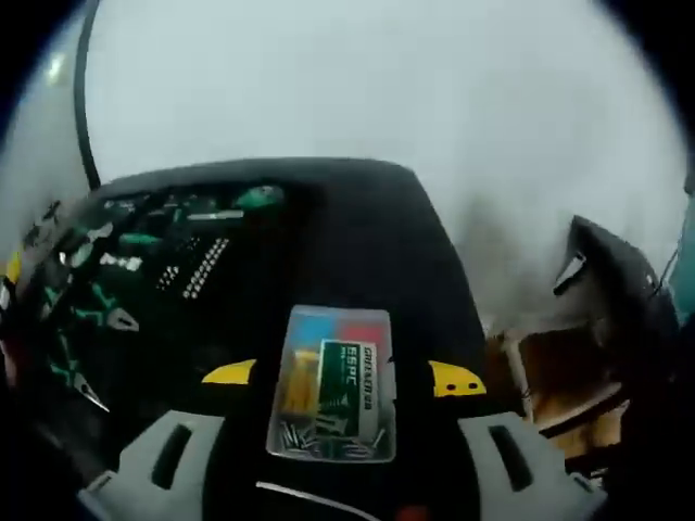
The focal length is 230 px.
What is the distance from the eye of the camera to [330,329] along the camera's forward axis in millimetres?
157

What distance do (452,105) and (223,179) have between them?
51.3 cm

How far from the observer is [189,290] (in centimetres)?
16.0

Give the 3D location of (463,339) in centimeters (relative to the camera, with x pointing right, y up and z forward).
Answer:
(10.1, -6.9, 16.9)

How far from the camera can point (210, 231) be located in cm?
22.1

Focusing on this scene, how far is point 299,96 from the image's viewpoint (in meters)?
0.414

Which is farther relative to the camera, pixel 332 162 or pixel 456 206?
pixel 456 206

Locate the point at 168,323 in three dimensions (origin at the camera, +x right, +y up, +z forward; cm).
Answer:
(-13.6, -5.0, 13.3)

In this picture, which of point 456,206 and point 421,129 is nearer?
point 421,129

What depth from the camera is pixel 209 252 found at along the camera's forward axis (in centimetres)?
19.6

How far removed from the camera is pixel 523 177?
0.474m

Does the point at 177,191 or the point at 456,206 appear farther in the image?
the point at 456,206

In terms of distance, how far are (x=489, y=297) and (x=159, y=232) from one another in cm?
99.2

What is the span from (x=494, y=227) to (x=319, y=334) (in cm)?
67.0

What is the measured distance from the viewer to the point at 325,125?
18.25 inches

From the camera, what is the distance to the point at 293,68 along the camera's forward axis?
1.206ft

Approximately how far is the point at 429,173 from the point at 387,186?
22.6 cm
